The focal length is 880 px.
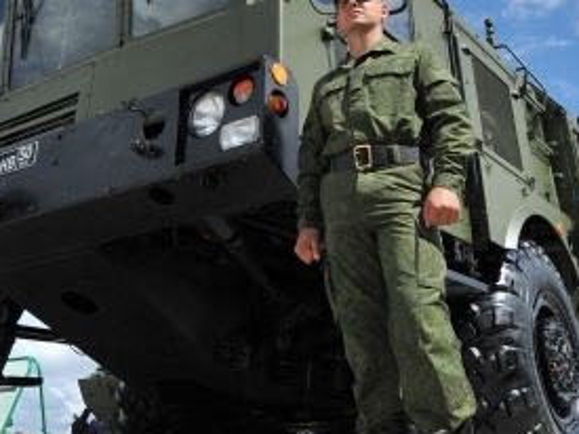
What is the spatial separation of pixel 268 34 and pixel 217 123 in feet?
1.58

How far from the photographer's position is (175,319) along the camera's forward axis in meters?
3.96

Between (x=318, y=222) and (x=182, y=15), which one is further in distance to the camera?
(x=182, y=15)

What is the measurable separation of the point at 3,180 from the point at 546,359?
8.78 ft

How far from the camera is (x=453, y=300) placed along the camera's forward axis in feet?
13.3

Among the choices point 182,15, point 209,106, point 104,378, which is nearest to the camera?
point 209,106

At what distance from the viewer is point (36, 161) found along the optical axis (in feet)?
11.0

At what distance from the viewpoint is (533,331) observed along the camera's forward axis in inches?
166

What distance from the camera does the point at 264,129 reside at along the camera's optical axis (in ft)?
9.24

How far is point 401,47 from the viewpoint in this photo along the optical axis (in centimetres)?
282

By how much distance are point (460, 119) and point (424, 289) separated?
531mm

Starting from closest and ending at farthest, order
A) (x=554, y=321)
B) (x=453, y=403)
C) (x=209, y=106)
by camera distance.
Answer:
(x=453, y=403) < (x=209, y=106) < (x=554, y=321)

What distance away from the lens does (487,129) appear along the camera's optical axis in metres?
4.92

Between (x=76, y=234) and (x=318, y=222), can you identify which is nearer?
(x=318, y=222)

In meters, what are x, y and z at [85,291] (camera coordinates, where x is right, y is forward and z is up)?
(-0.92, 3.92, -0.34)

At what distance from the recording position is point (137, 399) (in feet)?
16.7

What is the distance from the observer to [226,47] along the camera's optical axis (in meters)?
3.29

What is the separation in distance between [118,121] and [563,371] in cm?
255

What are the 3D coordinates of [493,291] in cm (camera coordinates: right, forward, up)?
(90, 408, -33)

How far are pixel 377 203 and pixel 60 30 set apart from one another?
2.13m

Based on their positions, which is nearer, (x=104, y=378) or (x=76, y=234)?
(x=76, y=234)

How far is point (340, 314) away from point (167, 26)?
156 cm

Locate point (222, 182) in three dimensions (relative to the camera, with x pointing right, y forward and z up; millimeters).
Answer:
(-226, 2937, 117)
